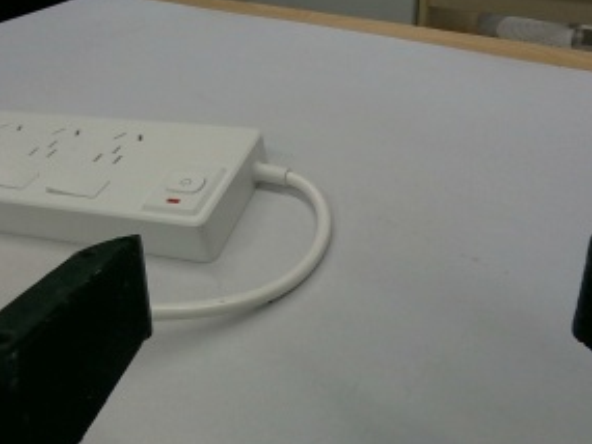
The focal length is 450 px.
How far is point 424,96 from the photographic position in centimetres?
32.8

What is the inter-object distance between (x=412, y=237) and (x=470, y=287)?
1.52 inches

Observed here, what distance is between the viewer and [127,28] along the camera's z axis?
1.680 feet

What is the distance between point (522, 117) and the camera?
294mm

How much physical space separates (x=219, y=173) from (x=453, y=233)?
0.12 m

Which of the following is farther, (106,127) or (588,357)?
(106,127)

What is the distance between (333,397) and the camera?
0.531 feet

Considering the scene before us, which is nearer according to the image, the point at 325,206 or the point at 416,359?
the point at 416,359

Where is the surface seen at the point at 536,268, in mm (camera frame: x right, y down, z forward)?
(107, 21, 195)

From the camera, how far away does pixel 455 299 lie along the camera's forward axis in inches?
7.39

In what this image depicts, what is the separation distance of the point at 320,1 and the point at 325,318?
1.54 m

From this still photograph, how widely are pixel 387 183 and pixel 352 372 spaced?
4.68 inches

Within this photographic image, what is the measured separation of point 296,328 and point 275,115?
0.609 feet

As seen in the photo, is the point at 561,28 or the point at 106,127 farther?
the point at 561,28

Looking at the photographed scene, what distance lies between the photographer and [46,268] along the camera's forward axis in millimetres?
227

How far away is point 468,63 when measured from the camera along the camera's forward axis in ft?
1.20

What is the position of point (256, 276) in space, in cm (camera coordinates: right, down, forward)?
(-1.8, 2.5, 21.0)

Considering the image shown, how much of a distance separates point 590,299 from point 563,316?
104mm

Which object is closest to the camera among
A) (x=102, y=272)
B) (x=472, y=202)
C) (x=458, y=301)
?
(x=102, y=272)

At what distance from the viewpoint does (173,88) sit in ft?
1.24

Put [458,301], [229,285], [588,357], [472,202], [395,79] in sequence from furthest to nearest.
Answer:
[395,79] > [472,202] > [229,285] > [458,301] > [588,357]

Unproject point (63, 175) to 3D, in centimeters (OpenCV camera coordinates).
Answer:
(-12.4, -2.5, 24.6)

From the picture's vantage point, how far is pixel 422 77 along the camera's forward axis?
35.0 cm
